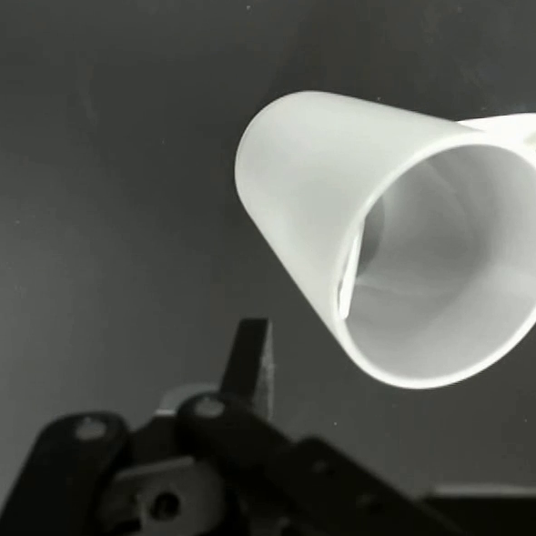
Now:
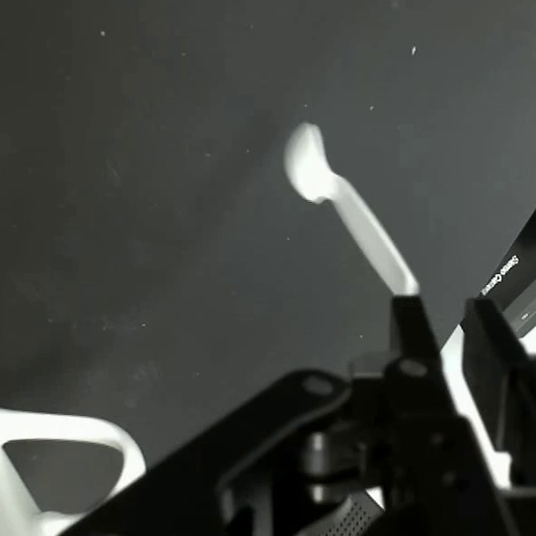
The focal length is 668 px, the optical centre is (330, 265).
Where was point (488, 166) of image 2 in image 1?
out of view
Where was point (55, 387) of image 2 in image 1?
hidden
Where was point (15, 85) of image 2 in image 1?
out of view
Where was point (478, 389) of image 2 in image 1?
on the gripper
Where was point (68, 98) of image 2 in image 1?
out of view
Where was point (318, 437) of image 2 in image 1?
on the gripper
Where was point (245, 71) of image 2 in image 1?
out of view
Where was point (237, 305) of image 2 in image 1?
out of view
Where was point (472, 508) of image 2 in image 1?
on the gripper
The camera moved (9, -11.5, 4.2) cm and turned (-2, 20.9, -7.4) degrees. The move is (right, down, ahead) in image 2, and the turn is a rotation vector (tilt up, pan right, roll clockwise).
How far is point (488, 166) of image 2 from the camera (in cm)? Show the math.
Match in image 1: out of view, so can't triangulate
Depth by eye ≈ 46.2 cm
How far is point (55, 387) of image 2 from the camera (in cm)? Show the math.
Match in image 1: hidden, so can't triangulate
Depth by eye ≈ 32.5 cm
